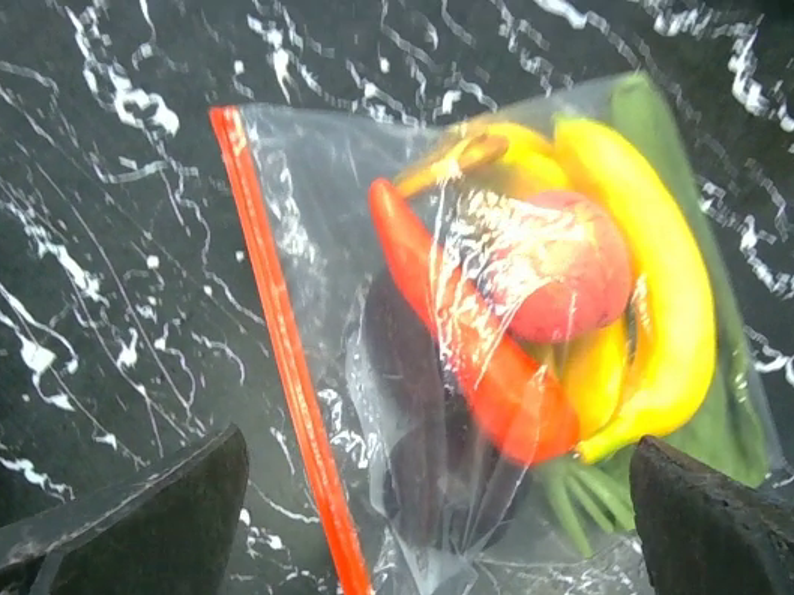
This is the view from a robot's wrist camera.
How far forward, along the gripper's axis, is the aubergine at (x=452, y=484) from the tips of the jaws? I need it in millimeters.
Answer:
67 millimeters.
